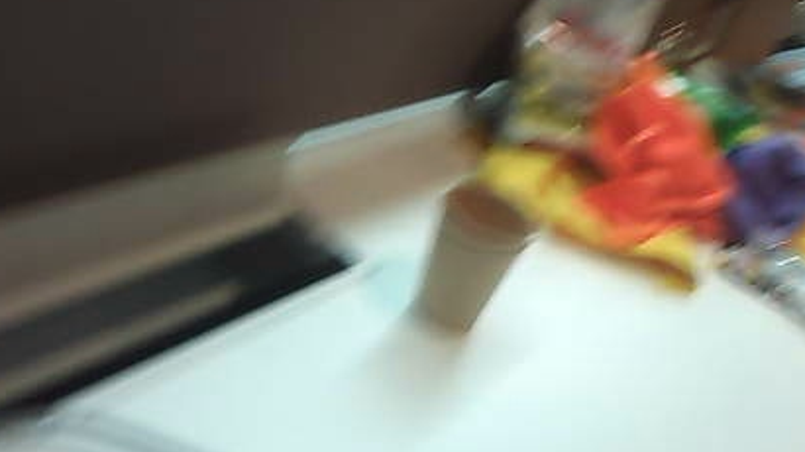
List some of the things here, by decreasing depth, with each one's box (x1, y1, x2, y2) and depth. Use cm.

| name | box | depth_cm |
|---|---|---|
| orange cloth | [583, 55, 734, 244] | 89.1 |
| yellow cloth | [479, 145, 699, 289] | 86.4 |
| paper cup | [416, 181, 536, 332] | 62.3 |

